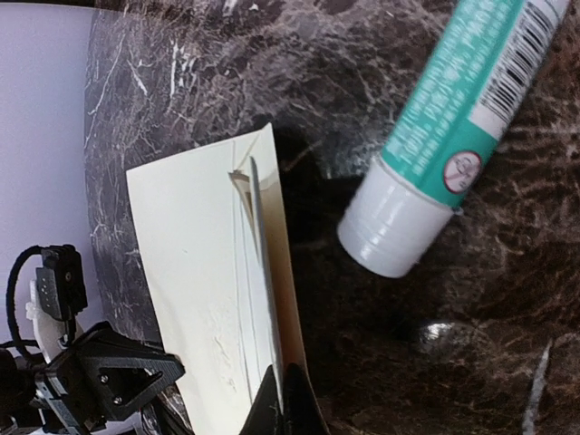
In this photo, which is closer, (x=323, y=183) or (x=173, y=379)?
(x=323, y=183)

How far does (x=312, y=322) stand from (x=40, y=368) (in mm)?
216

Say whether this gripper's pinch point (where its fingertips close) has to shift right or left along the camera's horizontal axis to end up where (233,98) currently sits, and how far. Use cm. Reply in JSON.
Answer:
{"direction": "left", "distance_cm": 2.3}

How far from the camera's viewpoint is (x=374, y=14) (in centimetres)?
8.3

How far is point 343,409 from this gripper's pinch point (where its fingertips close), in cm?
4.0

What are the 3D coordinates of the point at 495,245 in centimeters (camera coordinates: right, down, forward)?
(5.6, 0.7, 6.7)

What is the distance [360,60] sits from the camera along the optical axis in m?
0.09

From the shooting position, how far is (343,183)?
10.1cm

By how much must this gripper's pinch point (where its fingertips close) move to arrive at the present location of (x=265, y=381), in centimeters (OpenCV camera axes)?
(-0.5, -0.5, -1.4)

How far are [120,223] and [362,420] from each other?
30.7 cm

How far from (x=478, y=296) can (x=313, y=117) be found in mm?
80

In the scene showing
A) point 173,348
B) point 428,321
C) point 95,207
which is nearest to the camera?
point 428,321

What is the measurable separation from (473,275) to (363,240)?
0.03 metres

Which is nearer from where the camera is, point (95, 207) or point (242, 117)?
point (242, 117)

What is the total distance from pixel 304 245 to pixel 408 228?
5.6 centimetres

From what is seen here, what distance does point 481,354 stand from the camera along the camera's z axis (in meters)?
0.07

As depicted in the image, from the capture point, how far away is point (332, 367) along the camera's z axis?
11.2cm

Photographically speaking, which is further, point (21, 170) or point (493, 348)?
point (21, 170)

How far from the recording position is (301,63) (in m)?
0.11

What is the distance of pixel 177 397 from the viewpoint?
0.26 m

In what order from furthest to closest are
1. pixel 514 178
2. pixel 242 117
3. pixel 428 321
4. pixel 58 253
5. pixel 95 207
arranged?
1. pixel 95 207
2. pixel 58 253
3. pixel 242 117
4. pixel 428 321
5. pixel 514 178

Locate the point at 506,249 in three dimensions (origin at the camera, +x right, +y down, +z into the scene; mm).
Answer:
(58, 8, 65)

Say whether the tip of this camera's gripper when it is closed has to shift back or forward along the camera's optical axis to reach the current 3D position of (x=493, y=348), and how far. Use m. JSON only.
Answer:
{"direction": "back", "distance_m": 0.026}

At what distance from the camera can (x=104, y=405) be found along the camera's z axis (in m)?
0.18

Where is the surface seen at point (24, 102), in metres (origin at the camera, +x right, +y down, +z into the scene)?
(-0.498, -0.224, 0.432)

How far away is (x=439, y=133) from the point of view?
0.179 feet

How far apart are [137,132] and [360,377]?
0.813 ft
